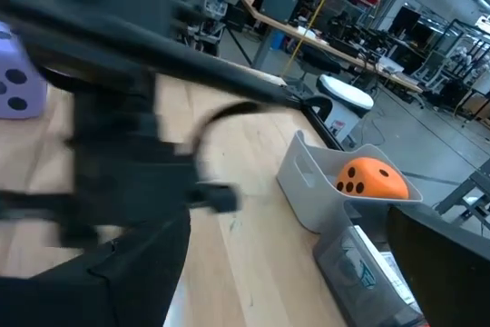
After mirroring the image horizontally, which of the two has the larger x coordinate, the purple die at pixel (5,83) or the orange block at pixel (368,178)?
the purple die
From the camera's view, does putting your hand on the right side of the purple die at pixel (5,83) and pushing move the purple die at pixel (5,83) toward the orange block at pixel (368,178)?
no
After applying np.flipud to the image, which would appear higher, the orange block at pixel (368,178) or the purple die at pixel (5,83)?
the orange block
